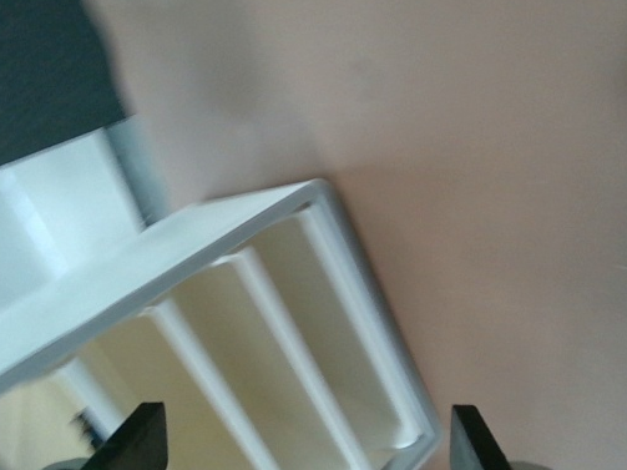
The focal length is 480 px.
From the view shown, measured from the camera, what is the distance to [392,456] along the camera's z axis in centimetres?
45.1

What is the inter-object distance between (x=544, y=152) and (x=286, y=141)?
9.34 inches

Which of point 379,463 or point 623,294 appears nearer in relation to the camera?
point 623,294

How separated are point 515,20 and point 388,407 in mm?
363

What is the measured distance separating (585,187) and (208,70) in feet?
1.19

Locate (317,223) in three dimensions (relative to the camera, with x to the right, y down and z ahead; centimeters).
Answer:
(0.3, -0.9, 39.2)

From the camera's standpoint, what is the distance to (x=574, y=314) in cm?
26.2

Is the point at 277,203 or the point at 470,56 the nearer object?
the point at 470,56

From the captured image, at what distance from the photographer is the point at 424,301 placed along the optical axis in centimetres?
37.5

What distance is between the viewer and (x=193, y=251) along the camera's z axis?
343 millimetres

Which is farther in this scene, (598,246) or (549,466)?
(549,466)

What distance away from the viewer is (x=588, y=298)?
249 millimetres

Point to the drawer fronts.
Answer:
(247, 354)

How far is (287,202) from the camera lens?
0.37m

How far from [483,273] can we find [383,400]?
0.21 meters

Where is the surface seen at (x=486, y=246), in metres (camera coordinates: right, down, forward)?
(0.107, 0.007, 0.292)

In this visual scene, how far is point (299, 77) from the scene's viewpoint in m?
0.36

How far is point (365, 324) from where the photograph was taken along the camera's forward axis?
41.6 centimetres
